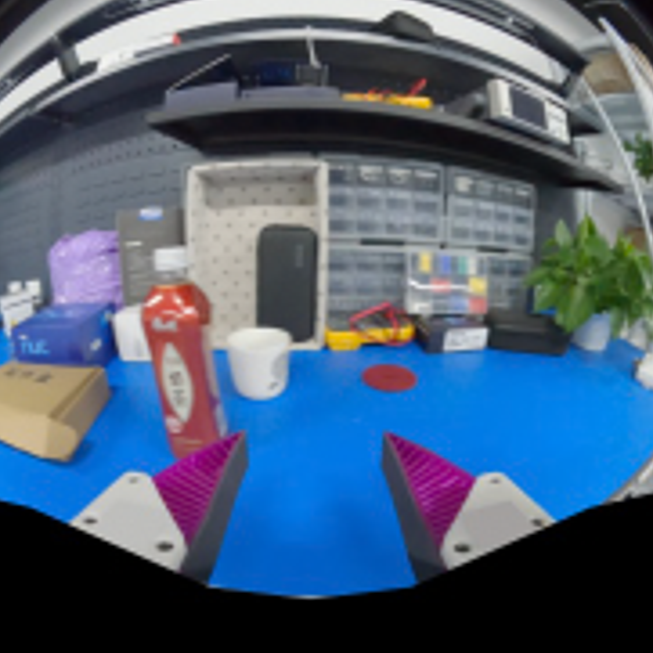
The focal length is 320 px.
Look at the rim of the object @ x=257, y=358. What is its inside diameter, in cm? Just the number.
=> 7.8
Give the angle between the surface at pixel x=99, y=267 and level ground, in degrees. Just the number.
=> 77
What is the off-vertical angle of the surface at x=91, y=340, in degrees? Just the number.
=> 0
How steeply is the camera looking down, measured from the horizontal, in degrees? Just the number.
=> 19
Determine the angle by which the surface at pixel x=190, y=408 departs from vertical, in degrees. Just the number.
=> 1
